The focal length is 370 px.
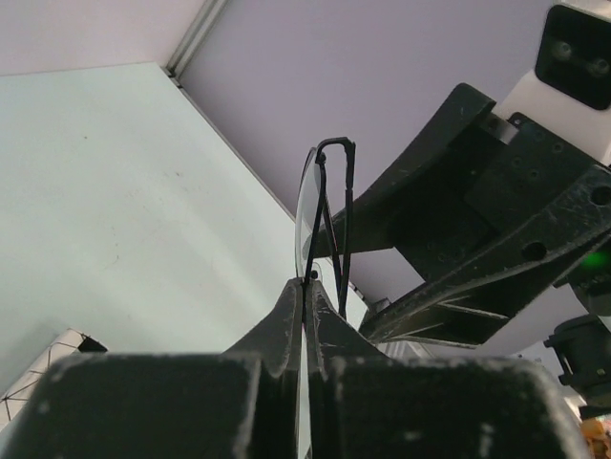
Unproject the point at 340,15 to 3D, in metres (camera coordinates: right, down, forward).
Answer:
(0.057, -0.393, 0.672)

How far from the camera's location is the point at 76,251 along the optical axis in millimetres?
474

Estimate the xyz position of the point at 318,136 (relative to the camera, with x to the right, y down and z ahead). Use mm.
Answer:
(20, -204, 791)

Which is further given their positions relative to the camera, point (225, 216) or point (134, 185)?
point (225, 216)

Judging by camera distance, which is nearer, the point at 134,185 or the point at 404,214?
the point at 404,214

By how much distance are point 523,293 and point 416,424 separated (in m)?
0.17

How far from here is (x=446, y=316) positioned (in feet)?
0.64

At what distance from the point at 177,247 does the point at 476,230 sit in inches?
19.05

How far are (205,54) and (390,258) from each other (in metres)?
0.61

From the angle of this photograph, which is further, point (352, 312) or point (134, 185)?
point (352, 312)

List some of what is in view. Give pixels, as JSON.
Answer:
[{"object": "sunglasses", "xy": [321, 206]}]

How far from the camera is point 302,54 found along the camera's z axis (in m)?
0.73

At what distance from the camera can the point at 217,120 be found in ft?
2.82

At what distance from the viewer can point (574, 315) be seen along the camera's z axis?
77.0 cm

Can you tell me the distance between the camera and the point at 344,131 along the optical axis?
2.516 feet

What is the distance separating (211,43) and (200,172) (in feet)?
0.98

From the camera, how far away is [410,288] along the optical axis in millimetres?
881

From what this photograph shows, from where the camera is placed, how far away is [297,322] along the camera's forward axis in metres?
0.10
